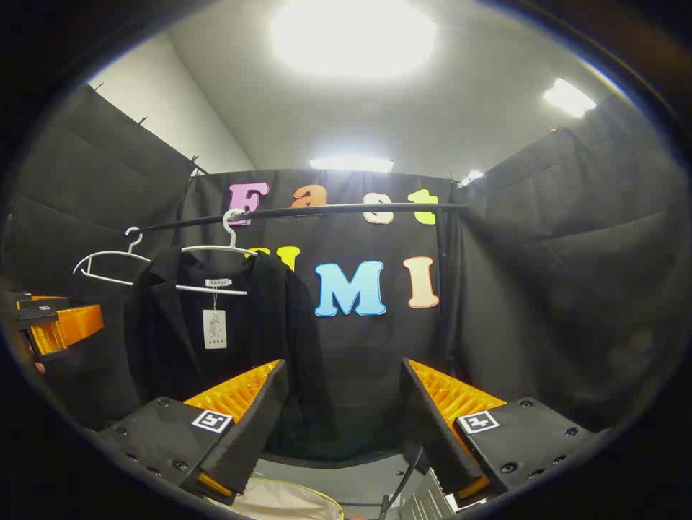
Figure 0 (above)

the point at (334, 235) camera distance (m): 1.23
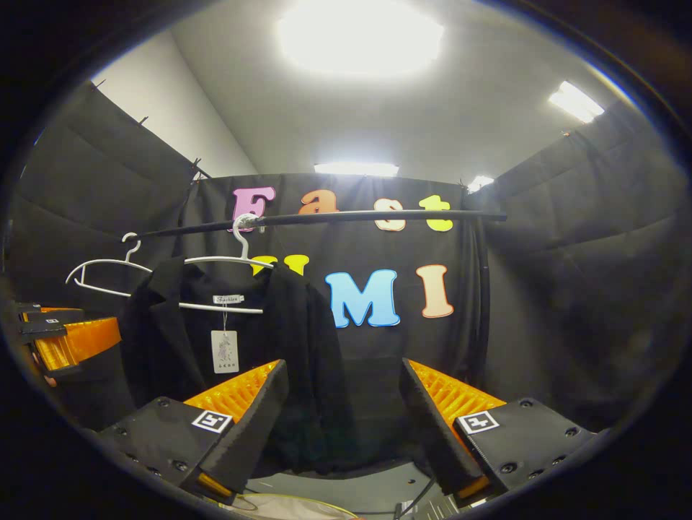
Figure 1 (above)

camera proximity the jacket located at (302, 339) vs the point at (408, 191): jacket located at (302, 339)
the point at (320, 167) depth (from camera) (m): 2.74
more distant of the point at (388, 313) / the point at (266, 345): point at (388, 313)
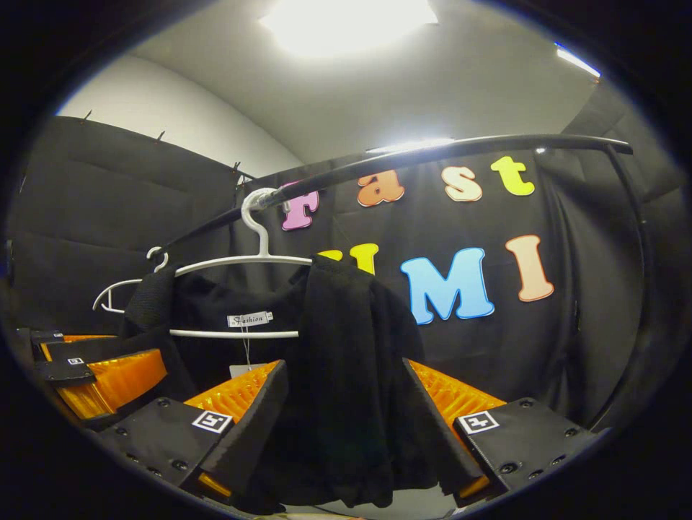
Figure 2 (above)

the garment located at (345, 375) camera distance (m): 0.21
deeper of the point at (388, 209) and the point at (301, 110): point at (301, 110)
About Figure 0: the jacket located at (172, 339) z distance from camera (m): 0.28
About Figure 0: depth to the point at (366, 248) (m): 1.21
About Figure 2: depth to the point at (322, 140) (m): 2.38
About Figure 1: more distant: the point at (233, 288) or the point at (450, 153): point at (450, 153)
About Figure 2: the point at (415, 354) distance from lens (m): 0.25
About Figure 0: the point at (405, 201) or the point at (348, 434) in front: point at (348, 434)
